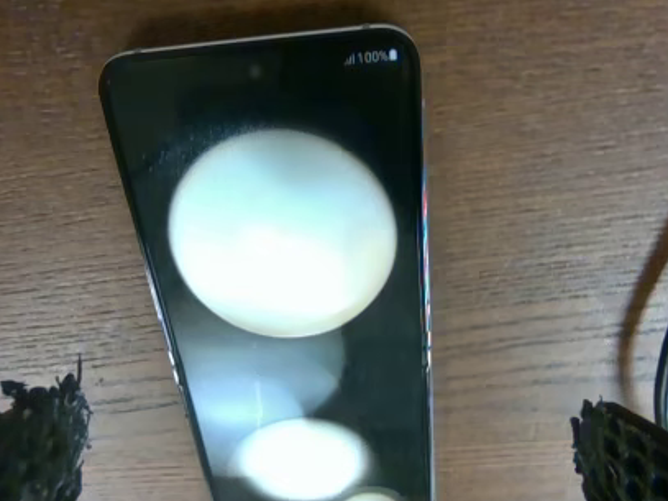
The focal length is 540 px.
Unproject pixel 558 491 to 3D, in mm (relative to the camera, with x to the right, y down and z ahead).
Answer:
(74, 80, 176)

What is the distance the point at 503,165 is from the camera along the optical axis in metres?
0.130

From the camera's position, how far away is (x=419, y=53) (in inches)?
4.72

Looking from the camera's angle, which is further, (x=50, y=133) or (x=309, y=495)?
(x=309, y=495)

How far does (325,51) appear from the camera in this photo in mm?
112

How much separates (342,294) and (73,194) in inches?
2.89

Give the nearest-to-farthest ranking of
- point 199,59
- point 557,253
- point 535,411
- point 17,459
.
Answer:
1. point 17,459
2. point 199,59
3. point 557,253
4. point 535,411

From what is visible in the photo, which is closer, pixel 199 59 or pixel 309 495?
pixel 199 59

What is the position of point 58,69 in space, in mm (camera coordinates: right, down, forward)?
(-64, -42, 124)

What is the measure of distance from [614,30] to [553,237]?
51 millimetres

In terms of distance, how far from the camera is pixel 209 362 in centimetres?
14.9

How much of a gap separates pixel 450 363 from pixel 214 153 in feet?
0.292

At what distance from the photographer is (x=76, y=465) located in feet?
0.328

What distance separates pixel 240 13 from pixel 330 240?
2.19 inches

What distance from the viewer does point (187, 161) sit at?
0.405ft

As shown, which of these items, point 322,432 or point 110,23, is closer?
point 110,23

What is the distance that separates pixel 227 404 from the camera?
0.155 metres

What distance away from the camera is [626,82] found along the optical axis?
121 millimetres

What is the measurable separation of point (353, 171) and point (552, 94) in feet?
0.164

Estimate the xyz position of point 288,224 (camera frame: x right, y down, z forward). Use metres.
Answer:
(-0.011, -0.006, 0.129)

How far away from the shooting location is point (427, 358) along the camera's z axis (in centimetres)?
14.7

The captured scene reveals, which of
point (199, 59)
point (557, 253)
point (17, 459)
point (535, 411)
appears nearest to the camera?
point (17, 459)

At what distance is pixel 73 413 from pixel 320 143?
0.240 feet
